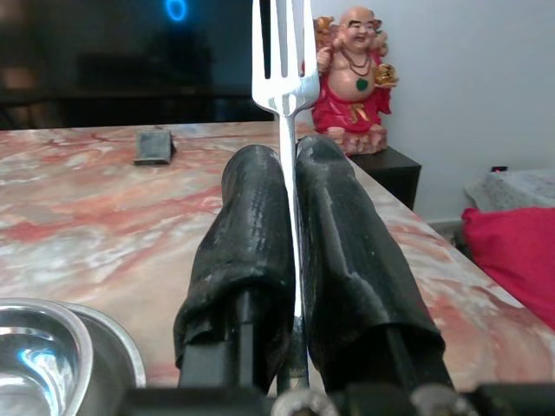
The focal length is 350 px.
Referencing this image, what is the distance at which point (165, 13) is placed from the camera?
37.01 inches

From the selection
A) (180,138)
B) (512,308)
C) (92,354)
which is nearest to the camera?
(92,354)

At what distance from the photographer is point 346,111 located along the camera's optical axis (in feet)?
3.64

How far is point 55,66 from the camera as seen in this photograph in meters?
0.96

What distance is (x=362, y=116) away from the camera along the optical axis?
3.672 feet

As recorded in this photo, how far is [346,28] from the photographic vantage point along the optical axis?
103.6cm

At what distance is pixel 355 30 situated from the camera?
3.383 ft

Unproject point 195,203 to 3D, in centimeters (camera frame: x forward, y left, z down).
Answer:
(44.6, 10.2, -0.1)

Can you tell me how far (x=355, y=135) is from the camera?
3.610 feet

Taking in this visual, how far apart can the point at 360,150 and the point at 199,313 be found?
1.10 meters

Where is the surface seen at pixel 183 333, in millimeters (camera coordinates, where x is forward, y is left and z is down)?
(67, 18, 25)

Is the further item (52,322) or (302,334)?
(52,322)

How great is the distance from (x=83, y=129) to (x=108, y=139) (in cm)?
12.2

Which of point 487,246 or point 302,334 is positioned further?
point 487,246

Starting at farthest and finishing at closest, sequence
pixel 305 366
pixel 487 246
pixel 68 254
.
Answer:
pixel 487 246 → pixel 68 254 → pixel 305 366

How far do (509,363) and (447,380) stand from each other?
0.23 meters

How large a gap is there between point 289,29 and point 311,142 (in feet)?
0.15

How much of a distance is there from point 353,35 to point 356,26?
0.03 m

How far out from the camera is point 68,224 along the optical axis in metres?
0.39

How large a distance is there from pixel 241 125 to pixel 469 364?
70.4cm

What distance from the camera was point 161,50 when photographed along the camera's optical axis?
980mm

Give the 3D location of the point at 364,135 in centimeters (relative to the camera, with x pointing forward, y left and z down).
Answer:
(110.8, -28.9, -22.1)

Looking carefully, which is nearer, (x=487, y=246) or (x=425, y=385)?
(x=425, y=385)
